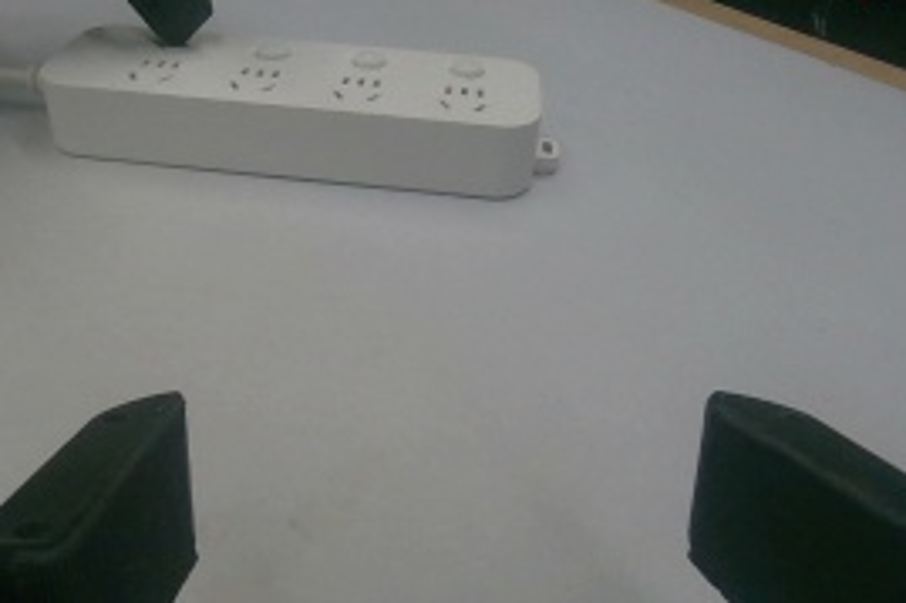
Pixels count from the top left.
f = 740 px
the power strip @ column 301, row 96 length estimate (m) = 0.197
